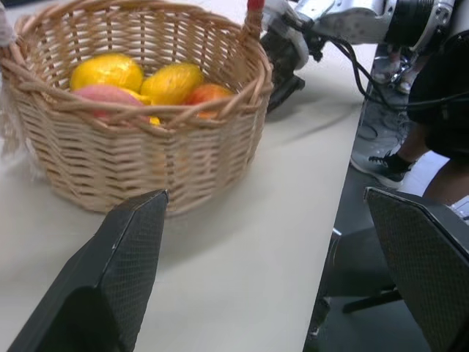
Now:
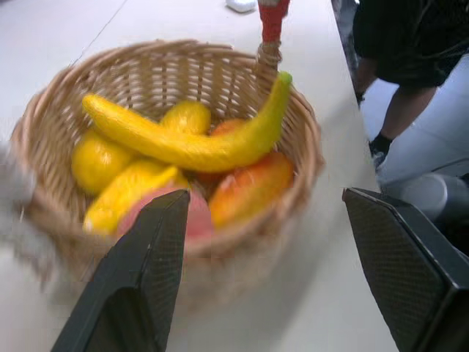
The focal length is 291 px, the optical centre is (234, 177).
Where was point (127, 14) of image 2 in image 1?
hidden
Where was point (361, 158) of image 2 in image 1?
[336, 163]
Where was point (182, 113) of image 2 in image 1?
[178, 67]
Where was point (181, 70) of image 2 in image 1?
[189, 33]
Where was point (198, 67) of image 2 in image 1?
[202, 34]
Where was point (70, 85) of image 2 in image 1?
[90, 9]
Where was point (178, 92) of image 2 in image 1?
[183, 53]
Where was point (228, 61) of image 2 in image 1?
[226, 32]
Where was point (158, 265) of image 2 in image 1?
on the gripper
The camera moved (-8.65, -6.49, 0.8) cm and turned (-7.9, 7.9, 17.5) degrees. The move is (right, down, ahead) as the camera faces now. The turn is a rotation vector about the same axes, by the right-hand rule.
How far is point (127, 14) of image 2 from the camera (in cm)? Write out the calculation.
In image 1: hidden, so can't triangulate
Depth ~ 48.1 cm
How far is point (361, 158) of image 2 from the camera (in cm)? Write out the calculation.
In image 1: (336, 163)
Lens distortion: small
With the camera's turn undone = (336, 163) rotated by (7.9, -7.9, -17.5) degrees = (280, 100)
Shift in x = 280 - 361 = -81 px
Pixels from centre = 280 - 234 = 46 px
Depth = (focal length * move right - pixels from centre * move ahead) / shift = (291 * (-8.65) - 46 * 0.8) / (-81) = (-2517.15 - 36.8) / (-81) = -2553.95 / (-81) = 31.5 cm
